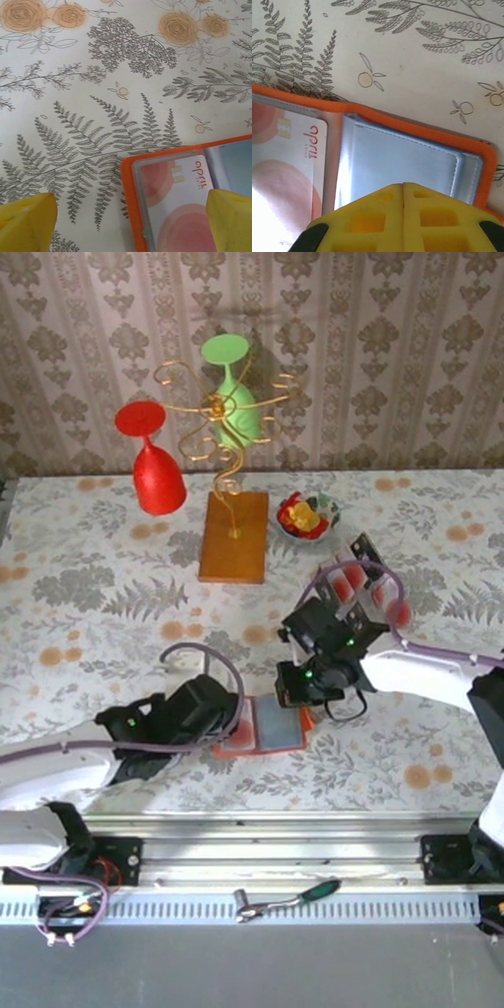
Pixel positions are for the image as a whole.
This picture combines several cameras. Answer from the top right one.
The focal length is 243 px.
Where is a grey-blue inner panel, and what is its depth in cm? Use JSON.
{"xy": [398, 159], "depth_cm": 11.5}
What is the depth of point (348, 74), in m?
0.13
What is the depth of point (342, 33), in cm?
12.5
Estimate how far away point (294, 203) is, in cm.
14.4
